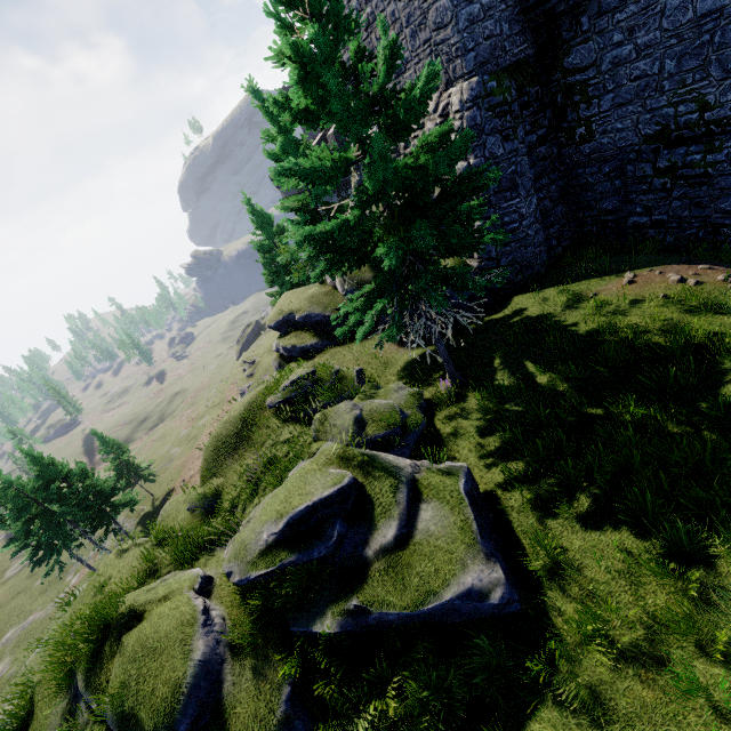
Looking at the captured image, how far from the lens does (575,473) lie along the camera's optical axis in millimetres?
8172

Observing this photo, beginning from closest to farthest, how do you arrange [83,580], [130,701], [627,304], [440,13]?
[130,701]
[627,304]
[440,13]
[83,580]

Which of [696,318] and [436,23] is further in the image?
[436,23]

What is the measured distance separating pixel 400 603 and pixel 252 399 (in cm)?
1285

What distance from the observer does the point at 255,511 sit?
33.1 feet

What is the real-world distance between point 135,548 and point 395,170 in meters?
14.2

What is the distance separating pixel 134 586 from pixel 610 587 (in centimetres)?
1203

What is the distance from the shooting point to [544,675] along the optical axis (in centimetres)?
609

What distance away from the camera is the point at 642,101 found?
13.1 metres

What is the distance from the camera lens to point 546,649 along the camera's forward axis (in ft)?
19.7

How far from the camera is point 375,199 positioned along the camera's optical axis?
877cm

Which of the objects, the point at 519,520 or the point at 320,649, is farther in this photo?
the point at 519,520

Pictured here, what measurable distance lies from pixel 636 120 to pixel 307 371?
52.4 ft

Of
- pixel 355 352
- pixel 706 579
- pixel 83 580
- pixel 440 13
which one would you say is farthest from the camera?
pixel 83 580

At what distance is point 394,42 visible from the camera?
7.83 m

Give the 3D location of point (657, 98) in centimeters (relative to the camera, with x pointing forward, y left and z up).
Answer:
(1277, -1019, 931)

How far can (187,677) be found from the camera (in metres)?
6.71

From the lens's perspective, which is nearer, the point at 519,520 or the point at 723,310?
the point at 519,520

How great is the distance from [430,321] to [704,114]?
11512 millimetres

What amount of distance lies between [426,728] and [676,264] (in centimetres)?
1399

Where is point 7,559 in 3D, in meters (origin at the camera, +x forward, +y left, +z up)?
(58.06, 56.88, -30.75)

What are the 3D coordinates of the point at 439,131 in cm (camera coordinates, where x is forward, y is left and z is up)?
(950, -191, 607)

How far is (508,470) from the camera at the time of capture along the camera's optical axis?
8.66 meters
